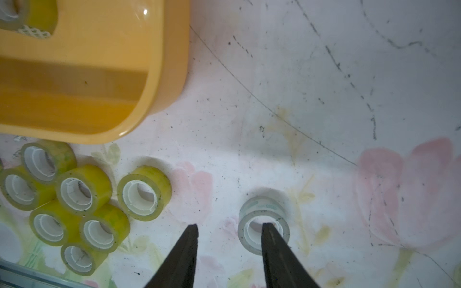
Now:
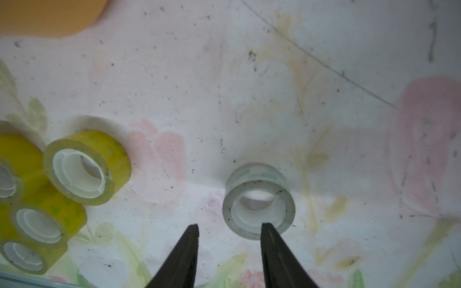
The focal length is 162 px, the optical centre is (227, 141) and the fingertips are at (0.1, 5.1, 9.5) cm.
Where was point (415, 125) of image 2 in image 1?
[371, 177]
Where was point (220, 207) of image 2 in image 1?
[235, 228]
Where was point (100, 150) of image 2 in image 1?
[156, 181]
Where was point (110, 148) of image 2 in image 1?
[161, 180]
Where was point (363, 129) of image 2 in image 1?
[336, 178]
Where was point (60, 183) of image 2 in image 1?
[124, 203]
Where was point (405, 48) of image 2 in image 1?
[357, 131]
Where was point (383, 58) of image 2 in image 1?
[345, 135]
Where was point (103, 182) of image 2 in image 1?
[155, 204]
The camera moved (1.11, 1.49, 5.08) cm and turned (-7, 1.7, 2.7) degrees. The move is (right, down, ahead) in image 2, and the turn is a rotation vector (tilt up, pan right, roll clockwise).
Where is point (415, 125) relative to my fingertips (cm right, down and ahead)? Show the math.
Match in image 1: (371, 177)
Lens distortion: small
With the camera's turn undone = (371, 177) rotated by (7, -1.7, -2.7) degrees = (361, 150)
Parallax in x = 361 - 415 = -54 px
Pixels from centre = 361 - 227 = 134 px
Depth = (focal length * move right - pixels from centre * move ahead) / parallax = (162 * 1.11 - 134 * 5.08) / (-54) = (179.82 - 680.72) / (-54) = -500.9 / (-54) = 9.3 cm
Right of the camera = (x - centre x) * depth / focal length = (415 - 227) * 9.3 / 162 = 10.8 cm
Down from the camera = (y - centre y) * depth / focal length = (125 - 141) * 9.3 / 162 = -0.9 cm
From the fingertips = (right, down, depth) - fingertips = (10.8, -0.9, 9.3) - (0.1, 5.1, 9.5) = (10.7, -6.0, -0.2) cm
Between the fingers? no
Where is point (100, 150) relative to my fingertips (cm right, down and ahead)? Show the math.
Match in image 1: (156, 181)
Lens distortion: small
With the camera's turn undone = (156, 181) rotated by (7, -1.7, -2.7) degrees = (153, 164)
Parallax in x = 153 - 100 = 53 px
Pixels from centre = 153 - 227 = -74 px
Depth = (focal length * move right - pixels from centre * move ahead) / parallax = (162 * 1.11 - (-74) * 5.08) / 53 = (179.82 - (-375.92)) / 53 = 555.74 / 53 = 10.5 cm
Right of the camera = (x - centre x) * depth / focal length = (100 - 227) * 10.5 / 162 = -8.2 cm
Down from the camera = (y - centre y) * depth / focal length = (150 - 141) * 10.5 / 162 = 0.6 cm
From the fingertips = (right, down, depth) - fingertips = (-8.2, 0.6, 10.5) - (0.1, 5.1, 9.5) = (-8.3, -4.5, 1.0) cm
Between the fingers? no
